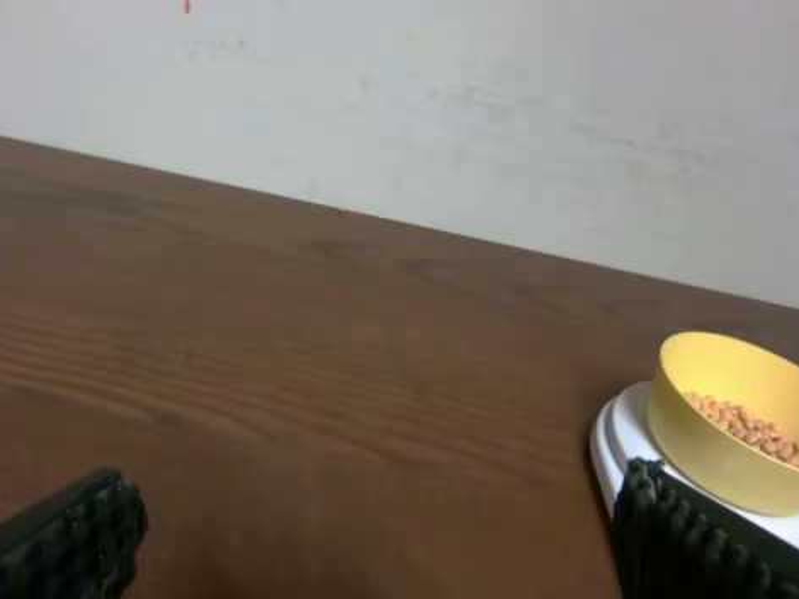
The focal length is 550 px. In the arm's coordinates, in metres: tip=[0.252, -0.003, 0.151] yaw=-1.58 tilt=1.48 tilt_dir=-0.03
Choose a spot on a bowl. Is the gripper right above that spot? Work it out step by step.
Bowl: at (762, 424)
Spot straight below the gripper: below the picture
Error right in the picture ≈ 0.267 m
Error up in the picture ≈ 0.191 m
Picture right, in the arm's axes = (cos(yaw), sin(yaw)) = (cos(-1.58), sin(-1.58)) = (-0.009, -1.000)
Picture up, in the arm's axes = (-sin(yaw), cos(yaw)) = (1.000, -0.009)
Move = error right × picture right + error up × picture up = 0.267 × (-0.009, -1.000) + 0.191 × (1.000, -0.009) = (0.189, -0.269) m
New position = tip + move = (0.252, -0.003) + (0.189, -0.269) = (0.441, -0.272) m
Length of the move = √(0.189² + (-0.269)²) = 0.329 m
Lined up (within 0.02 m)? 0.329 ≥ 0.02, so no
